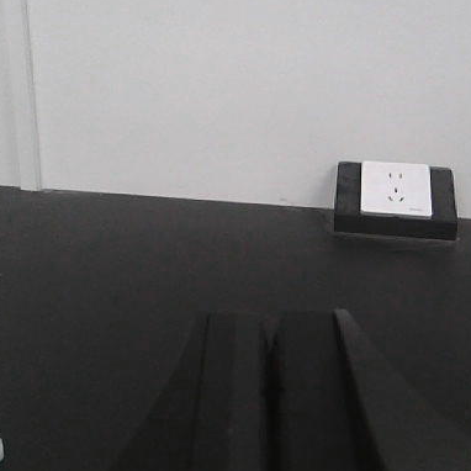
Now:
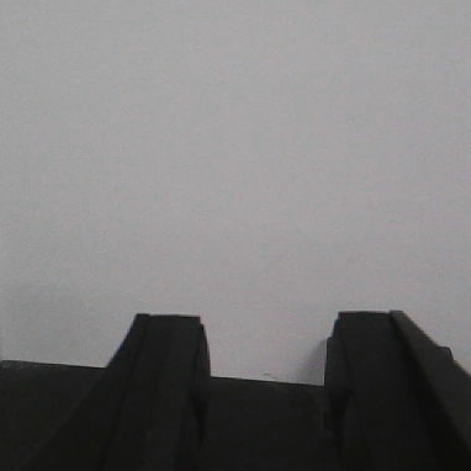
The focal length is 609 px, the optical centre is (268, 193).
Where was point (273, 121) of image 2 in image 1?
out of view
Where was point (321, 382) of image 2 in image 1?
[331, 206]
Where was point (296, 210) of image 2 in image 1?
[312, 38]
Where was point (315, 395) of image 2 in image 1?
[326, 214]
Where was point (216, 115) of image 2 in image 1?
out of view
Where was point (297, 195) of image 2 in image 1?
[313, 23]
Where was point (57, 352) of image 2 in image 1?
[93, 181]
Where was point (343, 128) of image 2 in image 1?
out of view
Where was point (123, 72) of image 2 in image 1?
out of view
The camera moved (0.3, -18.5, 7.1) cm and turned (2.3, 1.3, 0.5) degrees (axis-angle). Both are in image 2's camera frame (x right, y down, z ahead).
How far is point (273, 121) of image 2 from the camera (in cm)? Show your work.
In image 1: out of view, so can't triangulate
Depth ≈ 68.8 cm
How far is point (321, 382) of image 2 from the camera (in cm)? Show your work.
In image 1: (331, 206)
Lens distortion: small
With the camera's turn undone = (331, 206) rotated by (-2.3, -1.3, -0.5) degrees = (317, 230)
Parallax in y = 230 - 382 = -152 px
Pixels from centre = 230 - 193 = 37 px
Depth = (focal length * move down - pixels from centre * move ahead) / parallax = (609 * (-18.5) - 37 * 7.1) / (-152) = (-11266.5 - 262.7) / (-152) = -11529.2 / (-152) = 75.9 cm
